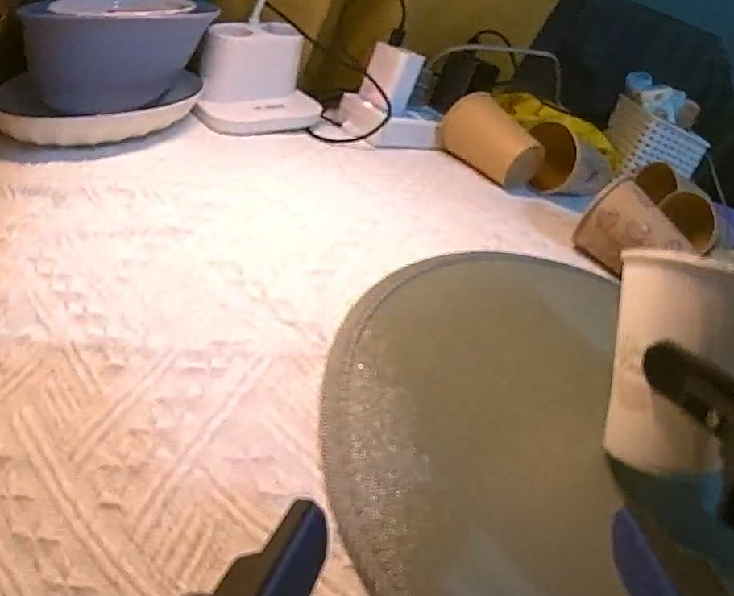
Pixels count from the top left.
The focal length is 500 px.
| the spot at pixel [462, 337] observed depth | 22.8 centimeters. |
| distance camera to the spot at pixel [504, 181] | 41.3 centimeters. |
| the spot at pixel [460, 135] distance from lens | 42.7 centimeters. |
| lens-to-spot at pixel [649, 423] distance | 15.4 centimeters. |
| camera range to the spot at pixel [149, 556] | 11.5 centimeters. |
